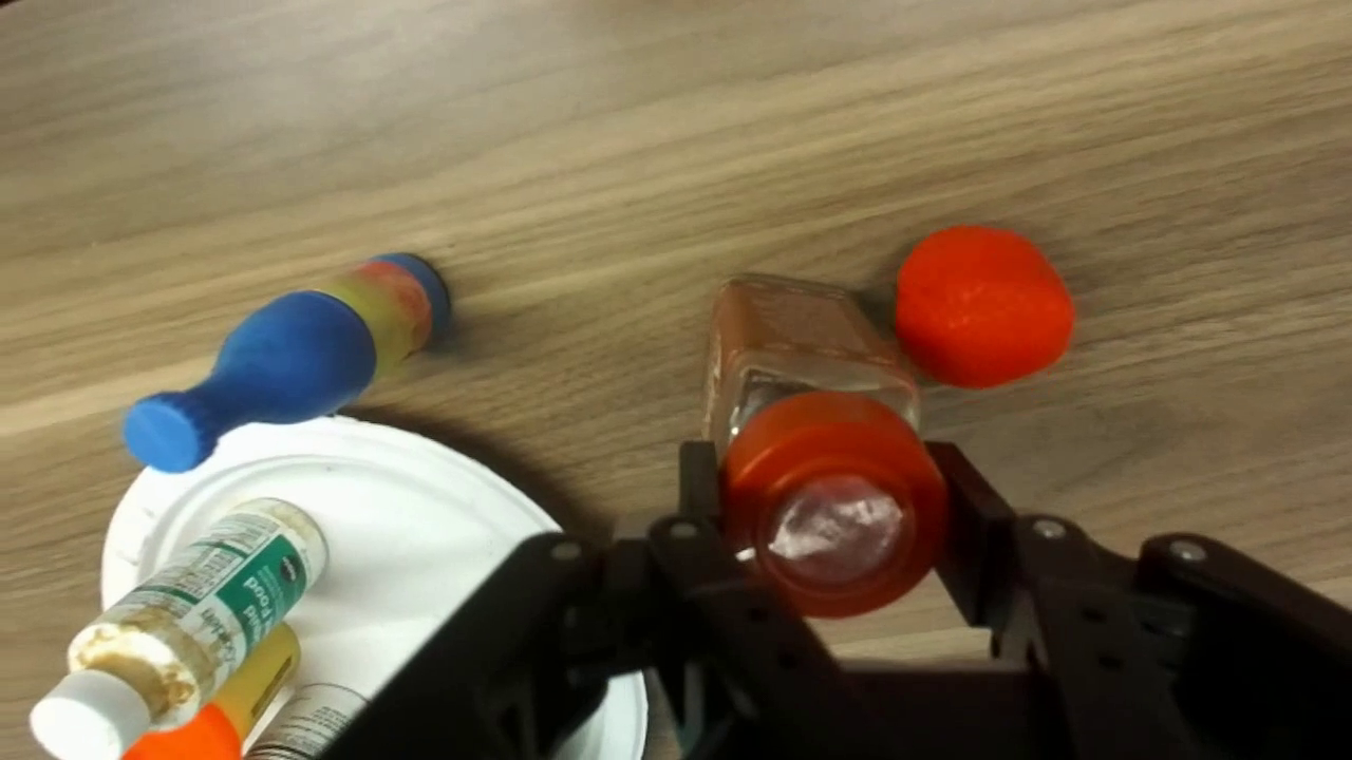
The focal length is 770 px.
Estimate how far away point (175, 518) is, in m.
0.288
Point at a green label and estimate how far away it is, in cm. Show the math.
Position in the image: (260, 592)
Edges: (237, 617), (300, 557)
Size in pixels = √((300 − 237)² + (617 − 557)²) = 87 px
True size ≈ 3.1 cm
Distance from the camera = focal length × true size / size in pixels = 770 × 3.1 / 87 = 27.4 cm
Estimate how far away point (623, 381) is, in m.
0.260
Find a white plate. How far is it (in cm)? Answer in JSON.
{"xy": [415, 510], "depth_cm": 28.9}
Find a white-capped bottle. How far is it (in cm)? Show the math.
Position in the image: (156, 652)
Edges: (138, 586), (220, 684)
Size in pixels = √((220 − 138)² + (684 − 586)²) = 128 px
True size ≈ 4.0 cm
Distance from the camera = focal length × true size / size in pixels = 770 × 4.0 / 128 = 24.1 cm
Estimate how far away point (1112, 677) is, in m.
0.085
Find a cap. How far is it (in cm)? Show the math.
Position in the image: (828, 447)
Edges: (751, 418), (919, 580)
Size in pixels = √((919 − 751)² + (580 − 418)²) = 233 px
True size ≈ 4.4 cm
Distance from the camera = focal length × true size / size in pixels = 770 × 4.4 / 233 = 14.5 cm
